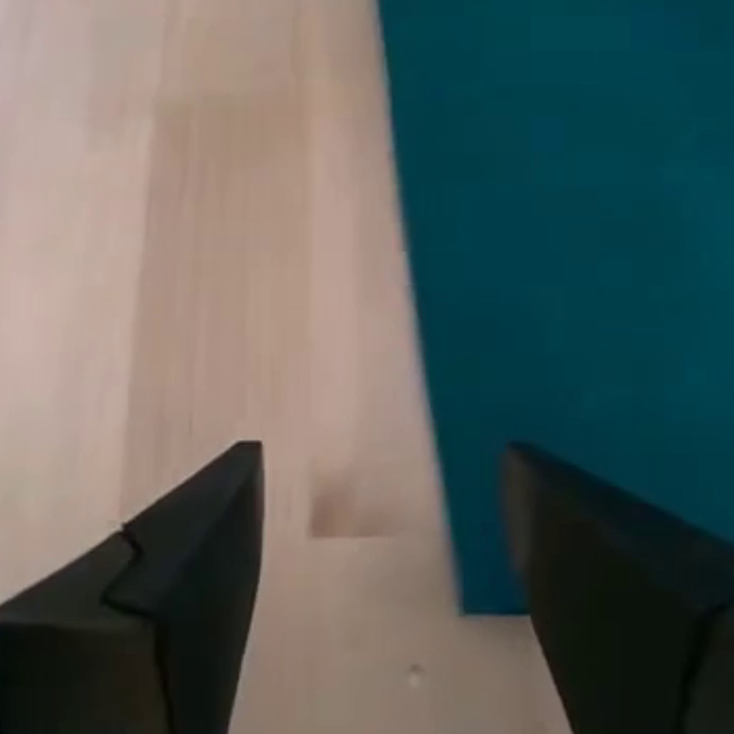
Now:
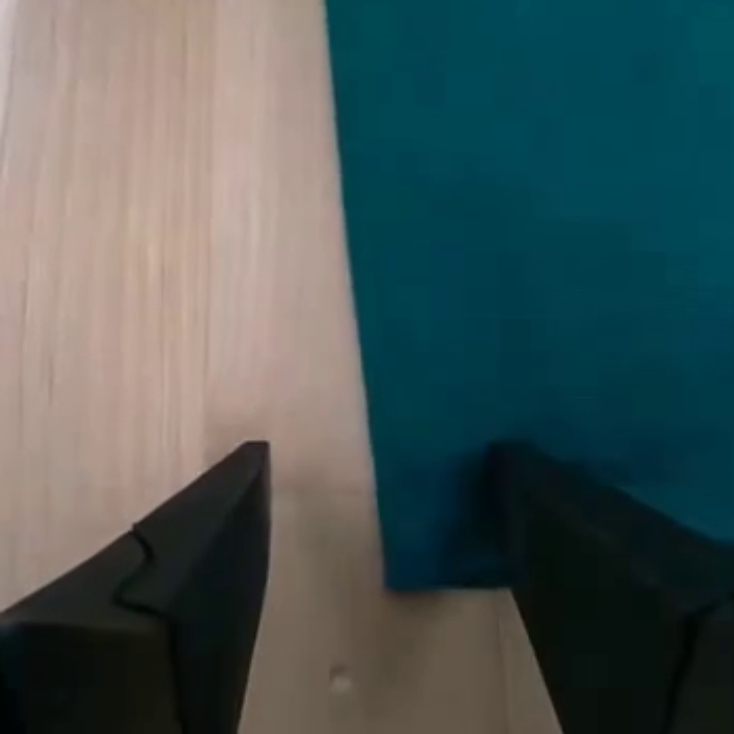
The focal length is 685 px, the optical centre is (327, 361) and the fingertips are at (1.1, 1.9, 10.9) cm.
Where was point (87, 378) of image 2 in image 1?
[217, 442]
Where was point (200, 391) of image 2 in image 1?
[306, 456]
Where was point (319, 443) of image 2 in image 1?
[401, 497]
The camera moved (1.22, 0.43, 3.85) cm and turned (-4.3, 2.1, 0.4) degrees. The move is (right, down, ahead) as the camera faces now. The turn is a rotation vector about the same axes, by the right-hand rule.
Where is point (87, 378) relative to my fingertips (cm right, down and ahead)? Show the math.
Same point in image 1: (217, 442)
Lens distortion: small
Without the rotation = (217, 442) rotated by (4.3, -2.1, -0.4) degrees = (192, 391)
Shift in x = 192 - 87 = 105 px
Pixels from centre = 192 - 327 = -135 px
Depth = (focal length × move right - pixels from centre × move ahead) / shift = (685 × 1.22 - (-135) × 3.85) / 105 = (835.7 - (-519.75)) / 105 = 1355.45 / 105 = 12.9 cm
Right of the camera = (x - centre x) × depth / focal length = (87 - 327) × 12.9 / 685 = -4.5 cm
Down from the camera = (y - centre y) × depth / focal length = (378 - 361) × 12.9 / 685 = 0.3 cm
From the fingertips = (right, down, depth) - fingertips = (-4.5, 0.3, 12.9) - (1.1, 1.9, 10.9) = (-5.6, -1.6, 2.0) cm
Between the fingers? no
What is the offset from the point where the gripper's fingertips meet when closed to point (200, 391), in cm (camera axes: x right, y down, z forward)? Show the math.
Same point in image 1: (306, 456)
Lens distortion: small
Without the rotation = (306, 456) rotated by (4.3, -2.1, -0.4) degrees = (282, 404)
Shift in x = 282 - 200 = 82 px
Pixels from centre = 282 - 327 = -45 px
Depth = (focal length × move right - pixels from centre × move ahead) / shift = (685 × 1.22 - (-45) × 3.85) / 82 = (835.7 - (-173.25)) / 82 = 1008.95 / 82 = 12.3 cm
Right of the camera = (x - centre x) × depth / focal length = (200 - 327) × 12.3 / 685 = -2.3 cm
Down from the camera = (y - centre y) × depth / focal length = (391 - 361) × 12.3 / 685 = 0.5 cm
From the fingertips = (right, down, depth) - fingertips = (-2.3, 0.5, 12.3) - (1.1, 1.9, 10.9) = (-3.4, -1.4, 1.4) cm
Between the fingers? no
